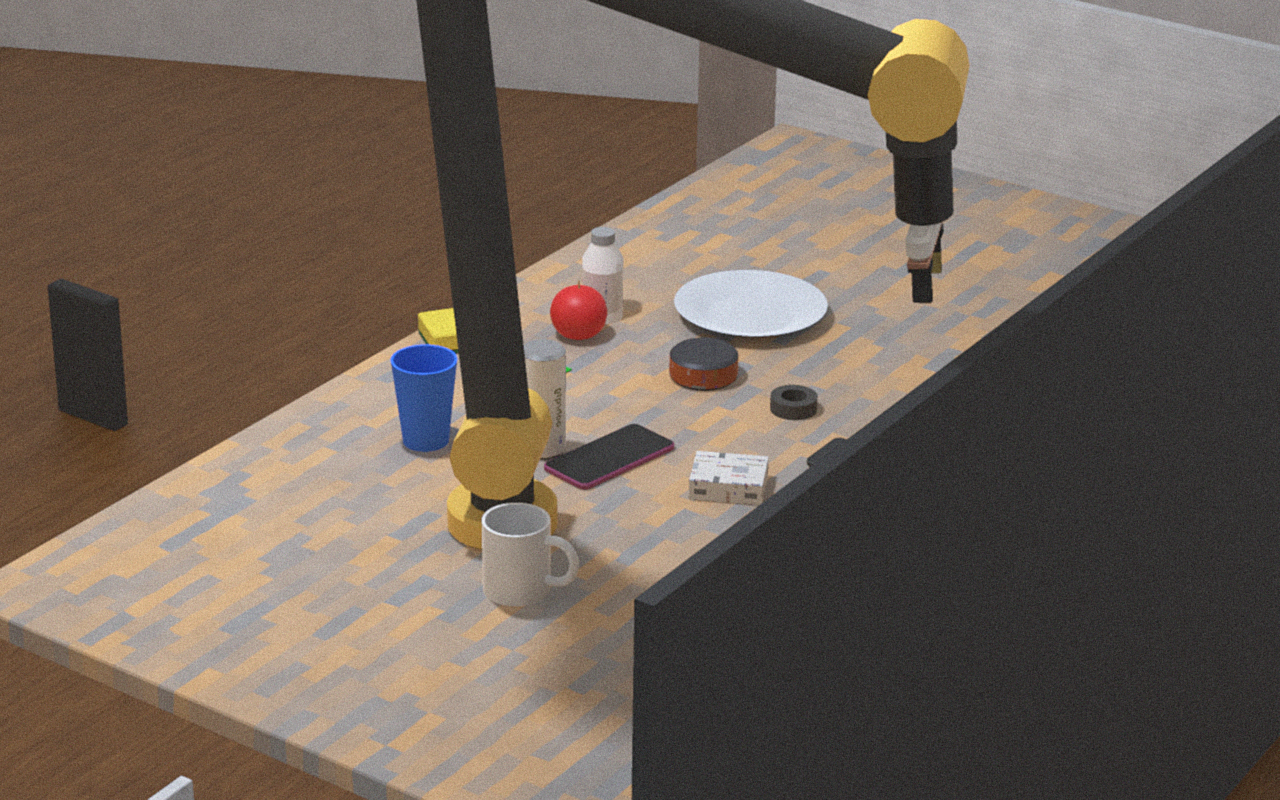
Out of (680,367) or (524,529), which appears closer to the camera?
(524,529)

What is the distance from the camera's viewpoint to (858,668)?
9.203 ft

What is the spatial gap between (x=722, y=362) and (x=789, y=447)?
173 mm

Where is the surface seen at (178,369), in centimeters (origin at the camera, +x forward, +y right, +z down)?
(509.8, -83.0, -5.5)

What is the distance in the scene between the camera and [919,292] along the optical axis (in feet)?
9.532

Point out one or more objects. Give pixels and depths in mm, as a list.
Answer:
- mug (520, 555): 2986 mm

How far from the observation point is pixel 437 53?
113.48 inches

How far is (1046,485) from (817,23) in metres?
0.605

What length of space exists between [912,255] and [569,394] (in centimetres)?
70.3

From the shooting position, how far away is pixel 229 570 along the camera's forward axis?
3.072 m

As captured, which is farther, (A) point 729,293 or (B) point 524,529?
(A) point 729,293

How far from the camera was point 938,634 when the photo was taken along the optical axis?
2.950m

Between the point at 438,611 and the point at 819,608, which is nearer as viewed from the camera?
the point at 819,608

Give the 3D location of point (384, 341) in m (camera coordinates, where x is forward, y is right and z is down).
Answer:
(5.210, -0.470, -0.108)

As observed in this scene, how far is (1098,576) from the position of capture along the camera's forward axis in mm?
3300

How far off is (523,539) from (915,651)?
1.397 ft

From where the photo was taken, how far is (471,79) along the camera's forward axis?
113.91 inches

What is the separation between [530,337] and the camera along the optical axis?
3.589 m
